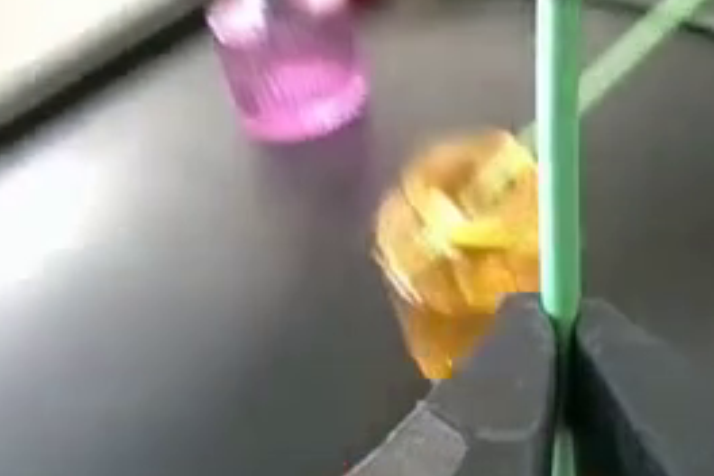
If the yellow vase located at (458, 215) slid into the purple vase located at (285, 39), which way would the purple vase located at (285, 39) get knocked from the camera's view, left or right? Left.
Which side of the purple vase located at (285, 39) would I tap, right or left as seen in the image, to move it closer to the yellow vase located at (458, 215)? Left.
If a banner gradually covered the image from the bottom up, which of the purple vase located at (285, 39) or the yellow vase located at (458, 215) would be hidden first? The yellow vase.
